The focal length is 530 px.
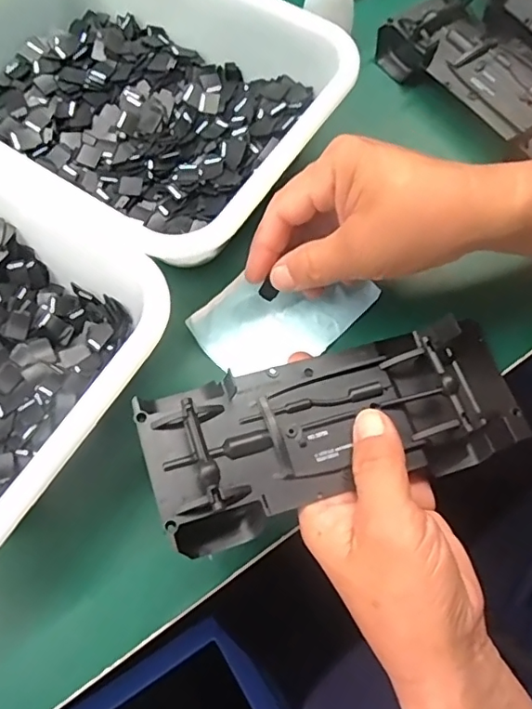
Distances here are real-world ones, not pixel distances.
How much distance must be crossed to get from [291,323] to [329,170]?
0.307 feet

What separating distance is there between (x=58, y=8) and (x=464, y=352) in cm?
36.9

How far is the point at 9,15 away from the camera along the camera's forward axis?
359 mm

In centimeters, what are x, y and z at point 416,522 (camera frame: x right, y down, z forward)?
(6.0, 6.8, 21.3)

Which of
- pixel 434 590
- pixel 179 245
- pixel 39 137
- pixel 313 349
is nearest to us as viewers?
pixel 434 590

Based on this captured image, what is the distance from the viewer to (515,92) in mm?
355

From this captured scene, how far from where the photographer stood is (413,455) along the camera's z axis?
10.18 inches

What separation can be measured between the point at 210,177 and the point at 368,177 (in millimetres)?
131

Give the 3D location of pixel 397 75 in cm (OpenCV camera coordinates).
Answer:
(9.4, -20.0, 38.8)

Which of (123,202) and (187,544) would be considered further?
(123,202)

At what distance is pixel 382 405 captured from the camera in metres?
0.267

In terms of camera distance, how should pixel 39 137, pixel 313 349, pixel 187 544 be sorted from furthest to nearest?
pixel 39 137
pixel 313 349
pixel 187 544

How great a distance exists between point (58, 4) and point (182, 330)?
26.9cm

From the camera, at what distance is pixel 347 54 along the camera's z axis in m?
0.308

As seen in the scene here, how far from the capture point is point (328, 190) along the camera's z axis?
0.256 metres

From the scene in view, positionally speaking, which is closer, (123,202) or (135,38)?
(123,202)

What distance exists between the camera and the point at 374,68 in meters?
0.392

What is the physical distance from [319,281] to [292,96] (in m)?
0.145

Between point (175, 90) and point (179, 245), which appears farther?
point (175, 90)

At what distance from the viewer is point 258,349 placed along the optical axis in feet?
1.014

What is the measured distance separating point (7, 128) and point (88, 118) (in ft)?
0.172

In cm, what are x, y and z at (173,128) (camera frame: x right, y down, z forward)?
(-6.4, -15.5, 36.4)

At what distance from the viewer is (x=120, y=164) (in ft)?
1.137
